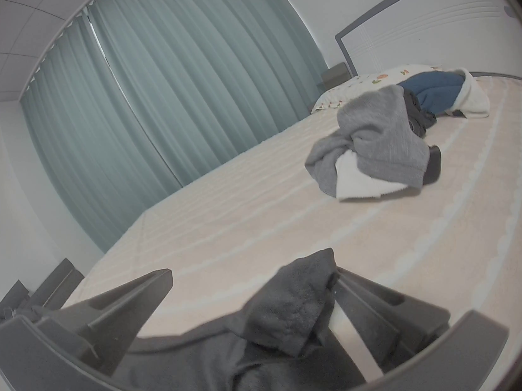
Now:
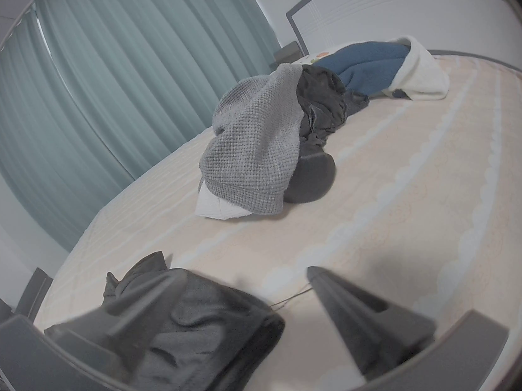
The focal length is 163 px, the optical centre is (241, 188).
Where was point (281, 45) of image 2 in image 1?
[328, 66]
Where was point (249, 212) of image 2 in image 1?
[404, 186]
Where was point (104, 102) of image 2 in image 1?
[160, 109]
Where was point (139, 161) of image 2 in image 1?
[188, 169]
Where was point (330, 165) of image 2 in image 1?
[439, 158]
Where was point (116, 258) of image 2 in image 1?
[211, 249]
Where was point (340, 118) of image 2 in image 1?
[424, 130]
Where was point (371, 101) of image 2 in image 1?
[437, 118]
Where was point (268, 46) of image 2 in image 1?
[315, 67]
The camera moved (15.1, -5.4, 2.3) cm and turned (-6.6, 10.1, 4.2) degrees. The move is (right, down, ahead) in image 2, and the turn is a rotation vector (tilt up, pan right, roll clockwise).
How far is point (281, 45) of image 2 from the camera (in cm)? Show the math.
In image 1: (328, 66)
Lens distortion: too large to triangulate
Depth ≈ 107.6 cm
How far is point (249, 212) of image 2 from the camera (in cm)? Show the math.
In image 1: (404, 186)
Lens distortion: too large to triangulate
Depth ≈ 14.0 cm
